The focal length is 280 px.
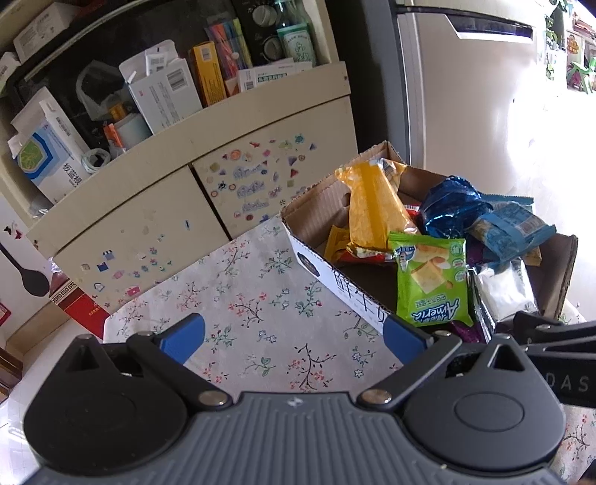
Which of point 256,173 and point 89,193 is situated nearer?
point 89,193

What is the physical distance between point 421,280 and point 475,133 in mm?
421

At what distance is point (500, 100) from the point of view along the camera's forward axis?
0.402 m

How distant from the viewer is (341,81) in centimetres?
36.6

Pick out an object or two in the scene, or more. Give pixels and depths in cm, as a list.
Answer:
- long yellow pack (373,209): 24.2 cm
- cream cabinet (186,194): 36.3 cm
- silver foil pack (503,291): 17.3 cm
- cardboard box (317,209): 32.8 cm
- crumpled dark blue bag (451,202): 22.3 cm
- green cracker pack (432,280): 20.0 cm

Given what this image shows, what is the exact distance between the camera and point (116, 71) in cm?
28.5

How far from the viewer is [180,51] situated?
303mm

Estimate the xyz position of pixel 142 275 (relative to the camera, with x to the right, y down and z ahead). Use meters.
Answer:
(-0.246, 0.040, 0.397)

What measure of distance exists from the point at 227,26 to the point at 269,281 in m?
0.385

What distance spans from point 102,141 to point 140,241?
169 millimetres

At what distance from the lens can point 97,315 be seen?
0.575 metres

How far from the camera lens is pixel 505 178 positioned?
0.612m

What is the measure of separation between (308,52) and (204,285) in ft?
1.284

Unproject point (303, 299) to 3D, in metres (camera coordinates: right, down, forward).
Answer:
(0.010, 0.057, 0.324)

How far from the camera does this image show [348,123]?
1.366 feet

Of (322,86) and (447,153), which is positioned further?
(447,153)

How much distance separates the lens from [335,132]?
1.369ft

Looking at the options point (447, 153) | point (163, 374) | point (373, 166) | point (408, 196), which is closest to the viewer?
point (163, 374)
